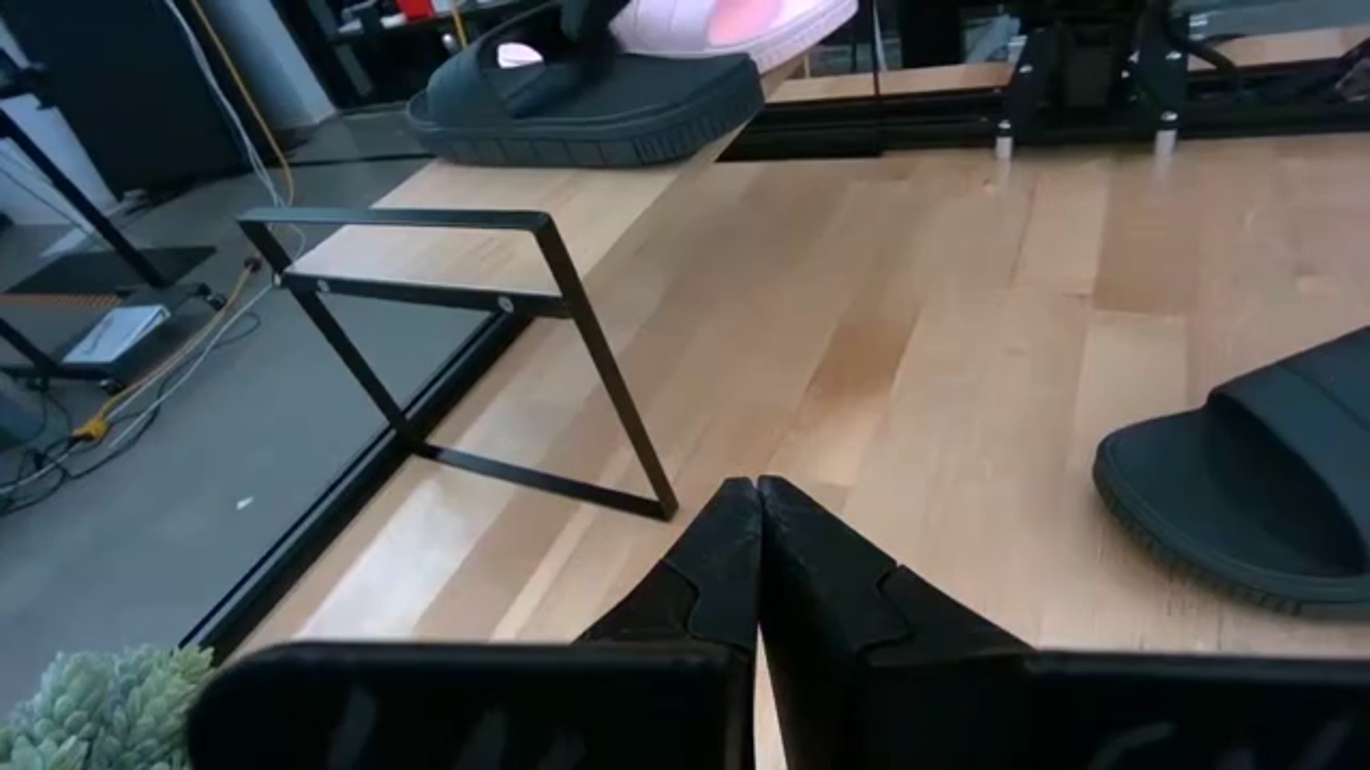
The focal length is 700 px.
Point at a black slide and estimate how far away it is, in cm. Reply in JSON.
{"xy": [602, 108], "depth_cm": 34.1}
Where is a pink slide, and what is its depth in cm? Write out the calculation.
Location: (773, 31)
Opposite edges: (615, 36), (827, 36)
Span in the image = 827 - 615 = 212 px
Real span: about 11.8 cm
Distance = focal length * real span / span in the image = 700 * 11.8 / 212 = 39.0 cm
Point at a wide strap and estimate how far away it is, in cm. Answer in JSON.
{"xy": [1306, 394], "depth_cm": 25.6}
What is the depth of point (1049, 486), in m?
0.319
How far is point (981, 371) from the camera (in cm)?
38.3
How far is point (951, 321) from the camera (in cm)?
41.9
